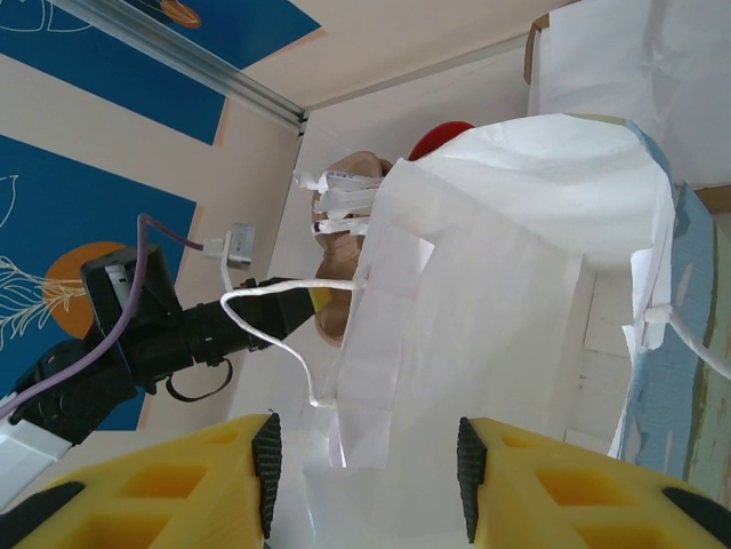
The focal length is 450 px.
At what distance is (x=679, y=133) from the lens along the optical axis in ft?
1.100

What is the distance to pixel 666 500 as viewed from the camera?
2.37 inches

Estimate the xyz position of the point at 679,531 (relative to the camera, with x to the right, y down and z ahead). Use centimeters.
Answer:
(3.9, 3.1, 5.4)

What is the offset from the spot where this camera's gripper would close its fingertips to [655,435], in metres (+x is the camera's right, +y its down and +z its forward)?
(0.119, 0.032, 0.089)

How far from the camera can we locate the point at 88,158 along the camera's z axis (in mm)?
691

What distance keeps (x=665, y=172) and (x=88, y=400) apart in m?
0.419

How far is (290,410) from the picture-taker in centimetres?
67.6

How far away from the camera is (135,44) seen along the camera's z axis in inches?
28.30

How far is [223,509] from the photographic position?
6.1cm

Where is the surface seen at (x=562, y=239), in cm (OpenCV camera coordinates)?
(14.6, -2.5, 32.7)

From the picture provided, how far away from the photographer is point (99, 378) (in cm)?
37.0

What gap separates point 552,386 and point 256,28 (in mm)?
630

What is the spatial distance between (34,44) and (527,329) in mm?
759

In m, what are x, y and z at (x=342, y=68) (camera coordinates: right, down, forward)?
(-0.034, -0.331, 0.717)

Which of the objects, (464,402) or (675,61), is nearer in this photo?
(464,402)

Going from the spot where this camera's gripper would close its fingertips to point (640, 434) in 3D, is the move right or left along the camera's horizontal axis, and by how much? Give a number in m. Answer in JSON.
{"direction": "right", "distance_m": 0.106}

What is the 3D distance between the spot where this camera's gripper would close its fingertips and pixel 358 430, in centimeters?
15.5

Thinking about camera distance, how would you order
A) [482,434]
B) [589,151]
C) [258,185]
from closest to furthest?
[482,434] < [589,151] < [258,185]

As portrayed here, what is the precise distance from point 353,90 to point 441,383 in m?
0.628

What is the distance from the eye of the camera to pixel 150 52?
0.734m

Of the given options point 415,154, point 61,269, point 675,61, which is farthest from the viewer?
point 61,269

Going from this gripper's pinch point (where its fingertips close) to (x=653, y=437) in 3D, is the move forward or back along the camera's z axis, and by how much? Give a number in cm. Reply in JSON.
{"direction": "forward", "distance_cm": 8.8}

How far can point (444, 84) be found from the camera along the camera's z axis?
1.982 ft

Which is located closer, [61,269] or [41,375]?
[41,375]

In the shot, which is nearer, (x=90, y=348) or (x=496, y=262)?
(x=496, y=262)

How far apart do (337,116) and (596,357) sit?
58.2 cm

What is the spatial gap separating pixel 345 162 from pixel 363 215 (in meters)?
0.160
